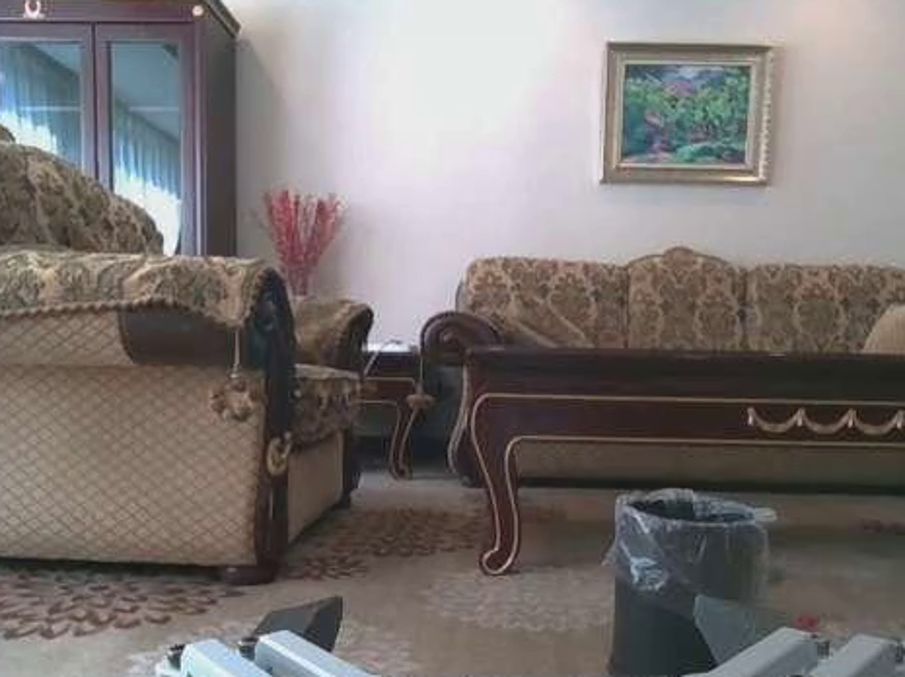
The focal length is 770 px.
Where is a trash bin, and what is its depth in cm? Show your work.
Pixel: (689, 557)
Endpoints: (615, 581), (765, 581)
Span in pixels = 765 - 615 = 150 px
Real span ≈ 21.7 cm
Distance = focal length · real span / span in pixels = 770 · 21.7 / 150 = 111.4 cm
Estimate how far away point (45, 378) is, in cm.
149.7
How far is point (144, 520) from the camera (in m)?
1.55
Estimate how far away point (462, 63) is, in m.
3.65
